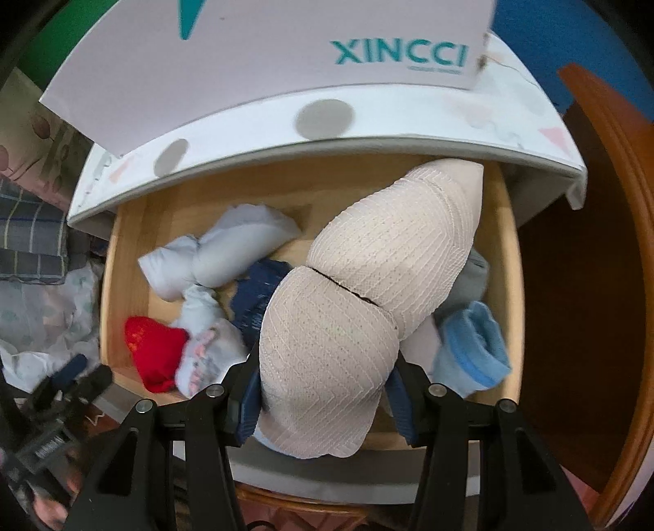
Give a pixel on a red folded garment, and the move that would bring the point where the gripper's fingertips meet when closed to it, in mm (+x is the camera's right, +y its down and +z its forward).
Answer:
[151, 351], offset (-159, 30, 49)

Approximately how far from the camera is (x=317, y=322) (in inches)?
3.07

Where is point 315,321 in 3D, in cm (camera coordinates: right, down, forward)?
(-0.4, 1.4, 7.8)

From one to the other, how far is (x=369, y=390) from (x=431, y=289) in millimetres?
43

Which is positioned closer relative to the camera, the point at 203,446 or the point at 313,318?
the point at 203,446

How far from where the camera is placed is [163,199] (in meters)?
0.296

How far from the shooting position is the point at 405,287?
8.4 cm

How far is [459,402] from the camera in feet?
0.210

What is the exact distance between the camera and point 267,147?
0.115 meters

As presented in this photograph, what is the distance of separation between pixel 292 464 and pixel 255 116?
0.700 feet

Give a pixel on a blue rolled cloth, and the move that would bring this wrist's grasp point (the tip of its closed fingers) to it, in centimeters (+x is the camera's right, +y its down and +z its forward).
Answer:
[473, 347], offset (8.6, 0.5, -0.2)

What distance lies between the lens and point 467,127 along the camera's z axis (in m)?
0.097

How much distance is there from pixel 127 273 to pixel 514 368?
40.0 centimetres

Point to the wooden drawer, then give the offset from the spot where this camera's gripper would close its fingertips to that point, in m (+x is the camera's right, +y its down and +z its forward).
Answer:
(506, 253), offset (0.127, -0.054, 0.016)

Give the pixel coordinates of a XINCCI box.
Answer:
(286, 48)

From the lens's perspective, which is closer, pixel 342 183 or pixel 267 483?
pixel 267 483

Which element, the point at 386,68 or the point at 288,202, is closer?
the point at 386,68

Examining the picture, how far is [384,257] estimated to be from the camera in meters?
0.084

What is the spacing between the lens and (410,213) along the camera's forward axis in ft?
0.288

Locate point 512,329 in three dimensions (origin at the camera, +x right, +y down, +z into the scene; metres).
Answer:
(0.127, 0.035, 0.135)

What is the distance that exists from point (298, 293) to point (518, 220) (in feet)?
0.672
